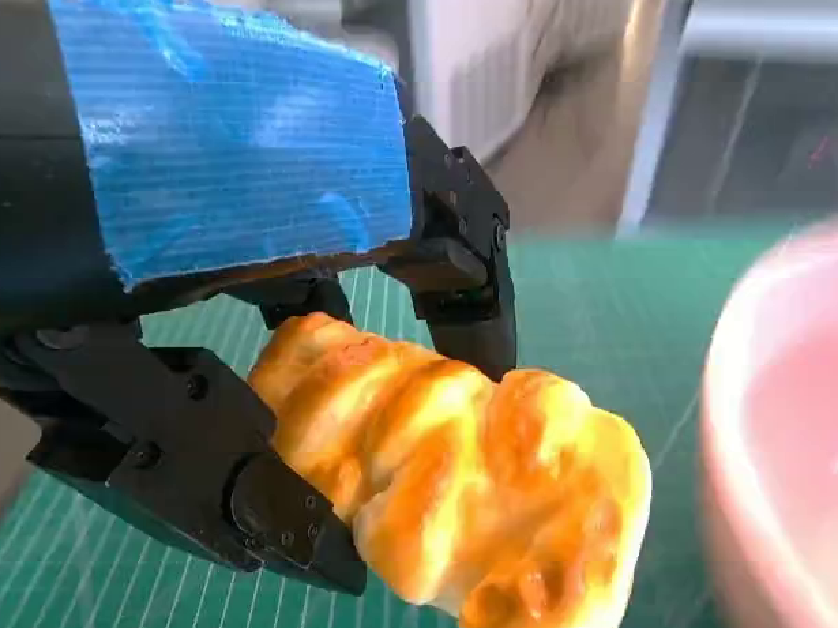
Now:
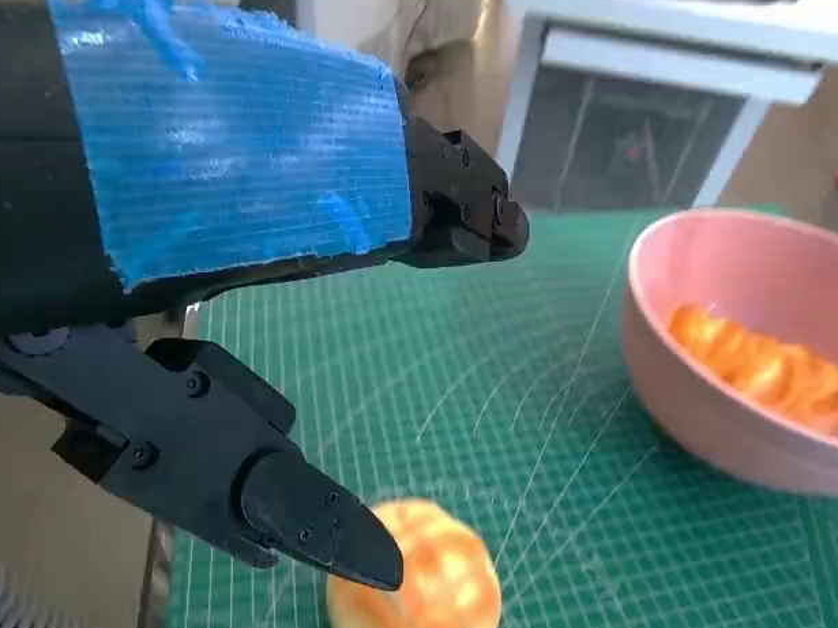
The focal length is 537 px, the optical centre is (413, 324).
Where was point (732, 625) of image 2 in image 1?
out of view
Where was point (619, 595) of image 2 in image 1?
out of view
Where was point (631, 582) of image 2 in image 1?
out of view
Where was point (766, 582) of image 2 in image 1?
out of view
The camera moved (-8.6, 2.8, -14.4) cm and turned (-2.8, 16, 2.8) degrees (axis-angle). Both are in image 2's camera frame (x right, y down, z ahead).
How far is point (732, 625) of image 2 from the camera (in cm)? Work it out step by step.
In image 1: out of view, so can't triangulate
Estimated depth ~ 24.6 cm
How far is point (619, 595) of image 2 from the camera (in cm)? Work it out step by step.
In image 1: out of view, so can't triangulate
Estimated depth ~ 25.1 cm
